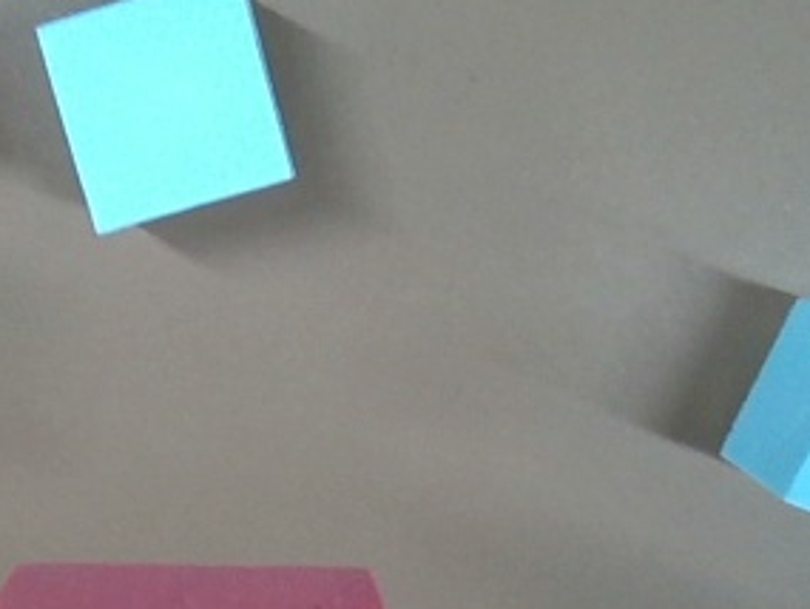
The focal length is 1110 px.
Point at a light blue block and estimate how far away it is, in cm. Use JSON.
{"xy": [160, 75], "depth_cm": 31.2}
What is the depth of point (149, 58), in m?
0.311
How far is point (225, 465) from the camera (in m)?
0.403
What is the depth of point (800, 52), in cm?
35.3
